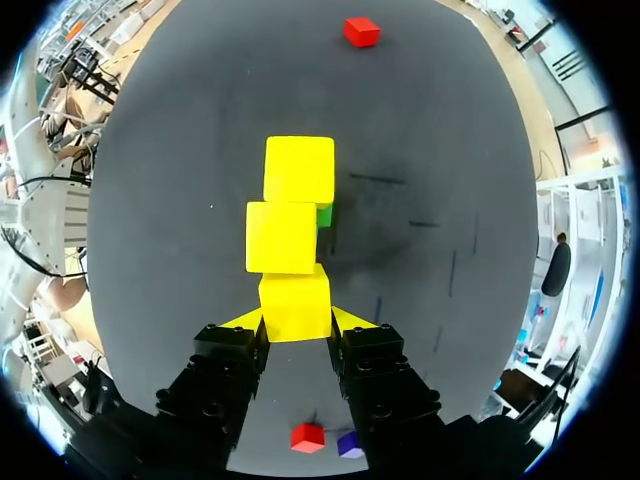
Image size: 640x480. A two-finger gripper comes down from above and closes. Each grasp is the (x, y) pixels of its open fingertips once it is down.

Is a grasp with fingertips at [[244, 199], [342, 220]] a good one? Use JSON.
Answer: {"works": true}

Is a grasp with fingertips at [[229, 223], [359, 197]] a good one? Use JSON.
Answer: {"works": true}

